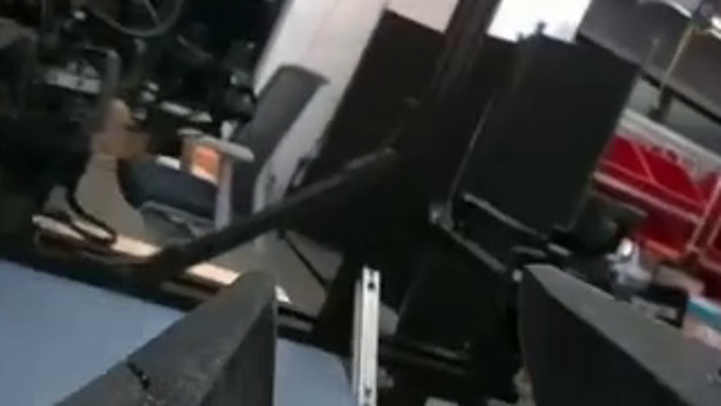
1. What's the depth to point column 543, row 134? Tell me briefly.
From the viewpoint of this photo, point column 543, row 134 is 341.1 centimeters away.
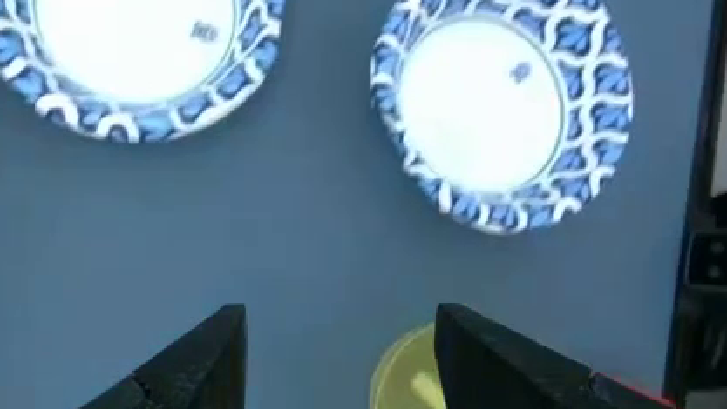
2. What's the depth to point column 340, row 204? Tell me briefly.
From the viewpoint of this photo, point column 340, row 204 is 40.1 centimeters away.
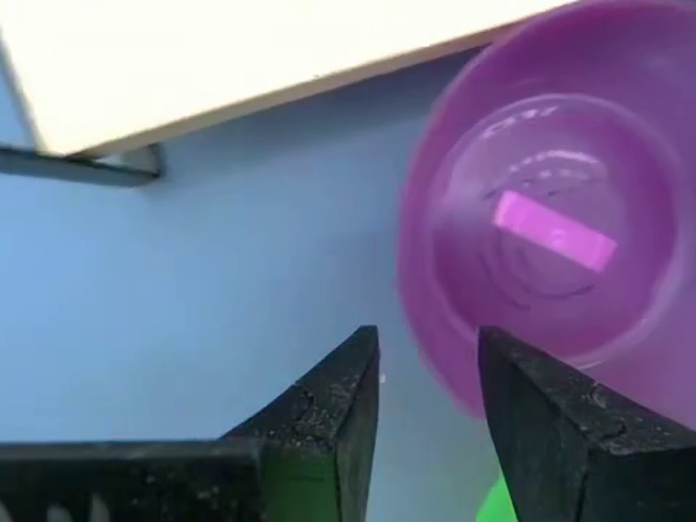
3. What's the depth to point column 299, row 190? Tell me briefly.
From the viewpoint of this photo, point column 299, row 190 is 16.8 centimeters away.
